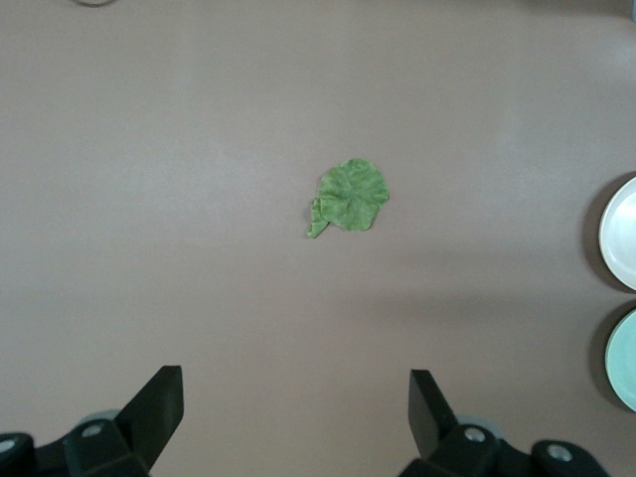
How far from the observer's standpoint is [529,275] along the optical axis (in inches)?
24.54

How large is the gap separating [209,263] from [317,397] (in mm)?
288

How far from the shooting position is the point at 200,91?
0.62 meters

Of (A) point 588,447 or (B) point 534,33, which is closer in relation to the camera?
(B) point 534,33

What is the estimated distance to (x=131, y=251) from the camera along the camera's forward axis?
0.64 m

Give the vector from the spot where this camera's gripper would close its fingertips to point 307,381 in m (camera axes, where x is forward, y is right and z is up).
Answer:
(0.483, -0.013, -0.171)

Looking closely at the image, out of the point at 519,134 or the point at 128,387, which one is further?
the point at 128,387

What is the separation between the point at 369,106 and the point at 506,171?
24.2 centimetres

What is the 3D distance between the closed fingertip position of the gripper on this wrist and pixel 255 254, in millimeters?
482

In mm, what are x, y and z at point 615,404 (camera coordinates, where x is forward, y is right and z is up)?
(634, 488, -269)

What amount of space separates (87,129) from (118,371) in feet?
1.34

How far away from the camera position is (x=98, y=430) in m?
0.10

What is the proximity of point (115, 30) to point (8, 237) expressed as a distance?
15.27 inches

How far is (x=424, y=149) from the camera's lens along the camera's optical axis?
614mm

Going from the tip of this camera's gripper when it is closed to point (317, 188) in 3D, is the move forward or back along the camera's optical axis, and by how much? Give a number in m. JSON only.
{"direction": "forward", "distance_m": 0.460}

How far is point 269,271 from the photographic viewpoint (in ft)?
2.09

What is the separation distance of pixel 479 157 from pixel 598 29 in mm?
264

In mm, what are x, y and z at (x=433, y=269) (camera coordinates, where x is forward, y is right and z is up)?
(628, 184, -44)

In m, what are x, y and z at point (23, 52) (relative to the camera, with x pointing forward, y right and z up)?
(0.622, -0.483, 0.309)

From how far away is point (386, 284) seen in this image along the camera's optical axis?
63.2cm

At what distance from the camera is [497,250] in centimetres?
62.2

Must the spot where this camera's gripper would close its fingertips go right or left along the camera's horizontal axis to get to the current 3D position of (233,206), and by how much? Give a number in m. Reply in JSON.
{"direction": "left", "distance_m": 0.134}

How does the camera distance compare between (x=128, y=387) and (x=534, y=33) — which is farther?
(x=128, y=387)

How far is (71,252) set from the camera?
0.64m

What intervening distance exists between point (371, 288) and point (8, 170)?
63.4 centimetres
